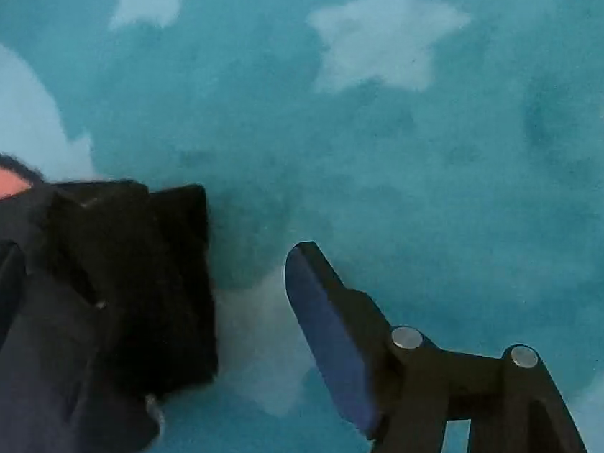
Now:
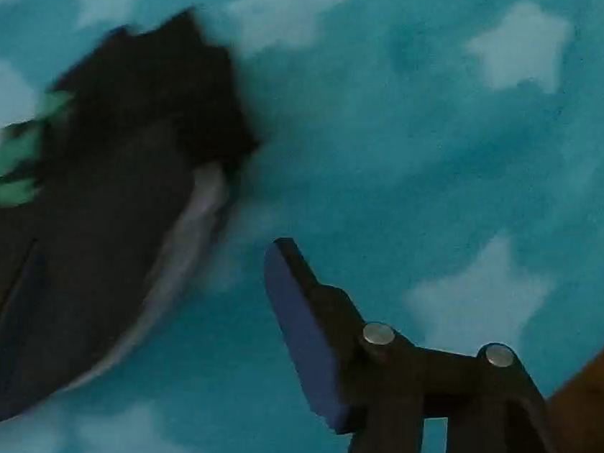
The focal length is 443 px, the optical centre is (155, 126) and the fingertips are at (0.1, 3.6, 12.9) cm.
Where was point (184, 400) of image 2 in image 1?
out of view
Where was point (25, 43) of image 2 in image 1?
[51, 42]
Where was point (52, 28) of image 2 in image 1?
[83, 25]
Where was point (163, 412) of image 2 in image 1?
out of view
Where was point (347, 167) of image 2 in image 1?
[466, 280]
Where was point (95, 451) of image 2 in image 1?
out of view
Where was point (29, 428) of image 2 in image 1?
out of view
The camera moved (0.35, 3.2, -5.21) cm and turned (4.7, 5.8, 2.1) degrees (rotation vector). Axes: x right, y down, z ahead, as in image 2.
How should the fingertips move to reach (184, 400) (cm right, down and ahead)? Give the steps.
In image 1: out of view, so can't triangulate
Depth by eye ≈ 15.7 cm
Right of the camera ≈ 1.2 cm
Down from the camera ≈ 11.3 cm
From the fingertips = (right, down, depth) - fingertips = (1.2, 11.3, 15.7) - (0.1, 3.6, 12.9) = (1.1, 7.7, 2.8) cm
If I closed now, would that point be between the fingertips? no
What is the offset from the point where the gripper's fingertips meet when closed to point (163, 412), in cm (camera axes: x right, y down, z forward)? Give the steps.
In image 1: out of view, so can't triangulate
Depth by eye ≈ 15.8 cm
Right of the camera ≈ 0.4 cm
Down from the camera ≈ 12.0 cm
From the fingertips = (right, down, depth) - fingertips = (0.4, 12.0, 15.8) - (0.1, 3.6, 12.9) = (0.3, 8.4, 2.9) cm
If I closed now, would that point be between the fingertips? no
